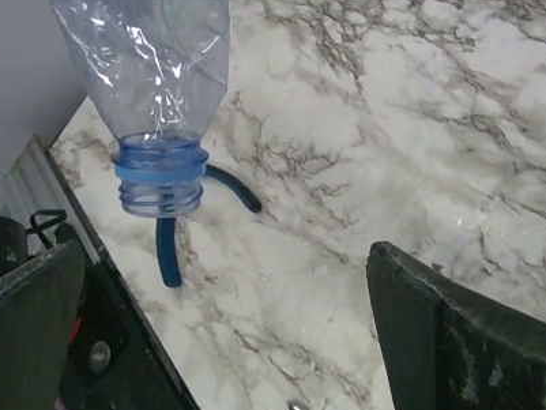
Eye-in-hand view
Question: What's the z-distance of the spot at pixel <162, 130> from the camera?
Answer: 16.9 centimetres

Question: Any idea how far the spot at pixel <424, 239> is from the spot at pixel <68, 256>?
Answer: 28.4 centimetres

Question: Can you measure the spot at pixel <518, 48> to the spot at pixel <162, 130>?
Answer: 30.5 centimetres

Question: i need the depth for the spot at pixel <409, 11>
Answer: 43.9 centimetres

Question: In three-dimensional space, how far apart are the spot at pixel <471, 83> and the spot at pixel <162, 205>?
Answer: 29.1 centimetres

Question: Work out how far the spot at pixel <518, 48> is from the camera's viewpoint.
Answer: 37.6 centimetres

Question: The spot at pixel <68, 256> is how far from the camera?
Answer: 13.6 centimetres

